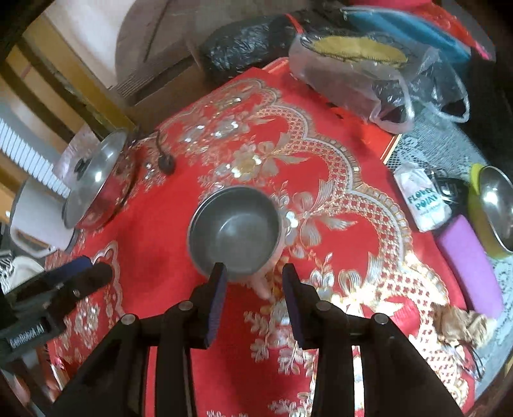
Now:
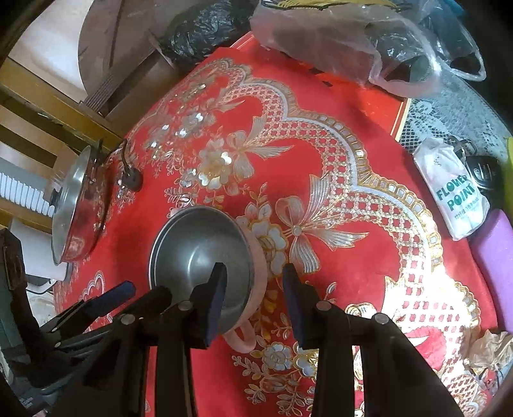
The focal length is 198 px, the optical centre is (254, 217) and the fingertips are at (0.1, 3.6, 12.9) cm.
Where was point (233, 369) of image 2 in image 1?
[243, 326]
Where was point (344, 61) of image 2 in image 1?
[354, 102]
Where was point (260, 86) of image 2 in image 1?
[287, 110]
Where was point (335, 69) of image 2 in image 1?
[347, 106]
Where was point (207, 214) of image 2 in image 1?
[246, 191]
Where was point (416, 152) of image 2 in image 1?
[396, 171]
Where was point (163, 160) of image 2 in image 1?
[198, 153]
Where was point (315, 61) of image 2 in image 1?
[333, 98]
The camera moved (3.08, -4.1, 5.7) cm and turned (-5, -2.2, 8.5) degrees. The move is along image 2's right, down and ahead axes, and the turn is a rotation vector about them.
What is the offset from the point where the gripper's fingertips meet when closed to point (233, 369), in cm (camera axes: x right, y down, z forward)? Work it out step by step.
Same point in image 1: (243, 326)
Lens distortion: too large to triangulate
Depth ≈ 14.3 cm
Right of the camera ≈ -1.9 cm
Down from the camera ≈ 14.1 cm
Offset = (right, down, depth) - fingertips = (-1.9, 14.1, 14.3) - (0.1, 3.6, 12.9) = (-2.0, 10.5, 1.4) cm
Between the fingers? no
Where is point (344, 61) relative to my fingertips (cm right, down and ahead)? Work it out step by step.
Same point in image 1: (354, 102)
Lens distortion: too large to triangulate
Depth ≈ 14.2 cm
Right of the camera ≈ 9.4 cm
Down from the camera ≈ -16.3 cm
Offset = (right, down, depth) - fingertips = (9.4, -16.3, 14.2) - (0.1, 3.6, 12.9) = (9.3, -19.9, 1.3) cm
Between the fingers? no
